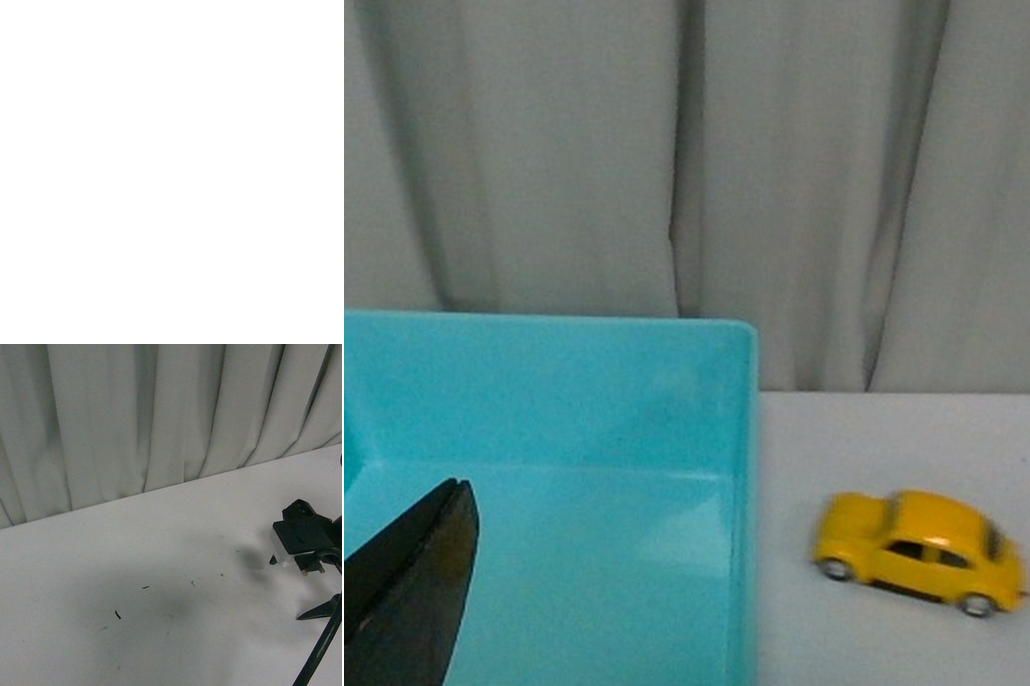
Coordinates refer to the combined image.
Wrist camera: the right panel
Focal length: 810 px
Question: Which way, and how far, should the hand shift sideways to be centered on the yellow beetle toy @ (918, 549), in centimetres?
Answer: right: 9.4

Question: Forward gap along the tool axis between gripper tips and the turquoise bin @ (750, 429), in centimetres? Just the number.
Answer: 21.2

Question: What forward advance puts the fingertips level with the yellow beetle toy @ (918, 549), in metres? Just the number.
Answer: 0.215

